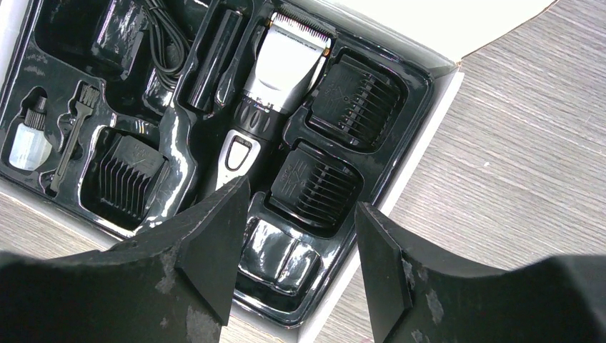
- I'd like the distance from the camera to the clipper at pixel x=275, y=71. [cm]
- Close to 19.7 cm.
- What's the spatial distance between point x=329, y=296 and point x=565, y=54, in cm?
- approx 23.9 cm
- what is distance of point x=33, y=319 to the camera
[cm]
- Somewhere near 3.8 cm.
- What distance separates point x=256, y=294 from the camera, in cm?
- The camera is 21.7 cm from point x=256, y=294.
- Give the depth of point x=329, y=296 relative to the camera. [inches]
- Somewhere near 7.9 in.
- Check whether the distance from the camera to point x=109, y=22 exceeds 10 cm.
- yes
